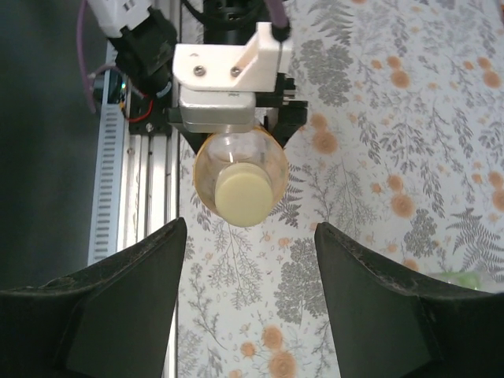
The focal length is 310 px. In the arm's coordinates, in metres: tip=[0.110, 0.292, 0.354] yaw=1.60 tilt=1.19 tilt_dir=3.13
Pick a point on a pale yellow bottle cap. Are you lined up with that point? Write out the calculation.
Pale yellow bottle cap: pixel (240, 195)
Going straight down, the gripper lands at: (247, 232)
Error right in the image ~ -0.005 m
Error up in the image ~ 0.016 m
Image right, in the arm's axes = (cos(yaw), sin(yaw)) = (cos(1.60), sin(1.60)) = (-0.029, 1.000)
Image up, in the arm's axes = (-sin(yaw), cos(yaw)) = (-1.000, -0.029)
Move = error right * image right + error up * image up = -0.005 * (-0.029, 1.000) + 0.016 * (-1.000, -0.029) = (-0.016, -0.005) m
Goal = tip + move = (0.110, 0.292) + (-0.016, -0.005) = (0.094, 0.287) m
Length of the move = sqrt((-0.016)**2 + (-0.005)**2) = 0.017 m
Lined up (within 0.02 m)? 0.017 < 0.02, so yes
